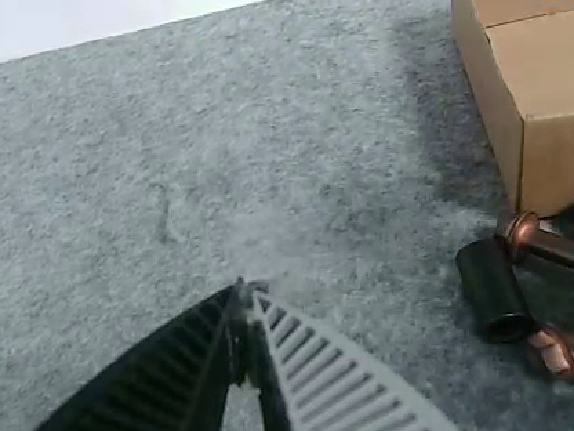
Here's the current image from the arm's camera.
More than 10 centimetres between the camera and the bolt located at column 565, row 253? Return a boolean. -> True
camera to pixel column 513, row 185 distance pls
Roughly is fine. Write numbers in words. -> Twenty-four centimetres.
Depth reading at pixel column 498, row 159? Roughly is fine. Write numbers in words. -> Twenty-seven centimetres.
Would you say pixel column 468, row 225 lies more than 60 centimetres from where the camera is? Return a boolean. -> False
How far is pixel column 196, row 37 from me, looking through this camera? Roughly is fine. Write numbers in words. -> Forty-three centimetres.
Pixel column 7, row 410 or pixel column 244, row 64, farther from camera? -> Pixel column 244, row 64.
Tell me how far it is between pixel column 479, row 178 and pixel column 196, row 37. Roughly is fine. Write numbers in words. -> Twenty-four centimetres.
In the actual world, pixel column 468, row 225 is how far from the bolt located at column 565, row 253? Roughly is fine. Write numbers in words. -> Four centimetres.
